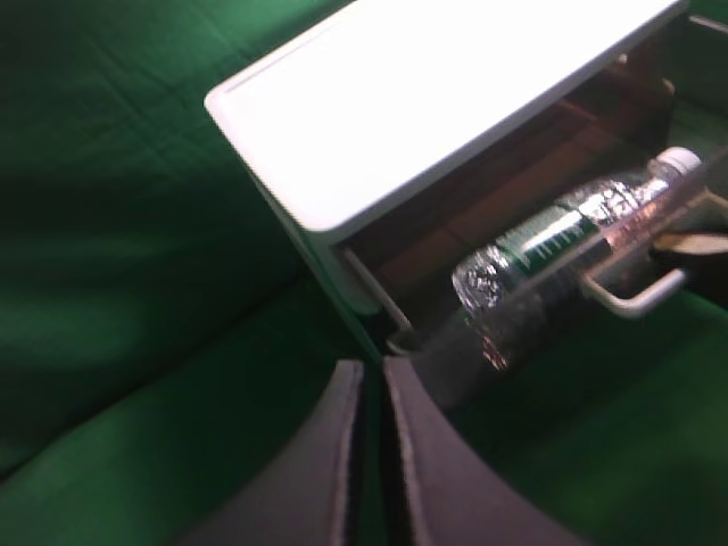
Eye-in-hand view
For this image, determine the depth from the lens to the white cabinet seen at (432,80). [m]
0.428 m from the camera.

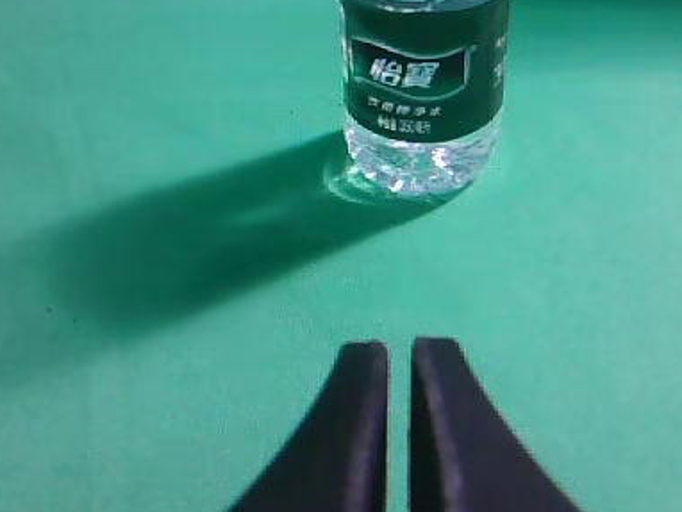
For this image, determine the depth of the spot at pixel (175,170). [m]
0.353 m from the camera.

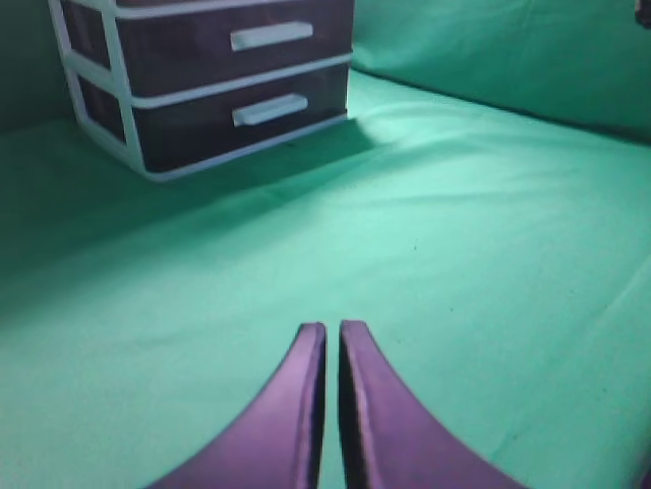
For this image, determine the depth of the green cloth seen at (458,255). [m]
0.499 m from the camera.

